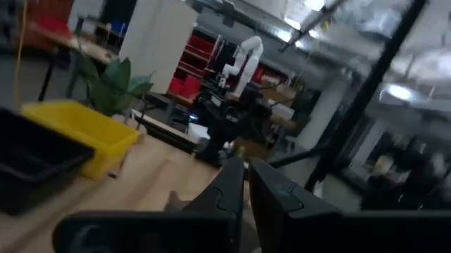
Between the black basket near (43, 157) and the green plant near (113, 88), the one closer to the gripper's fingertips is the black basket.
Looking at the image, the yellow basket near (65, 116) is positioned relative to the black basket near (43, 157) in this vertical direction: up.
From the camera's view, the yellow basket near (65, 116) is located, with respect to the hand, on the left.
